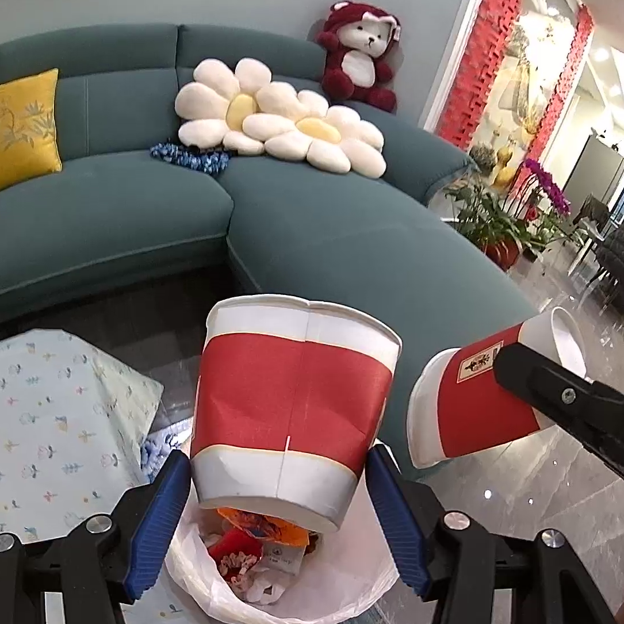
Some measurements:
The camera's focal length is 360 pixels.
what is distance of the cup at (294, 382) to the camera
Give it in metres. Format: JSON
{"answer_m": 0.121}
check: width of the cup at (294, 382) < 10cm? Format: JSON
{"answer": true}
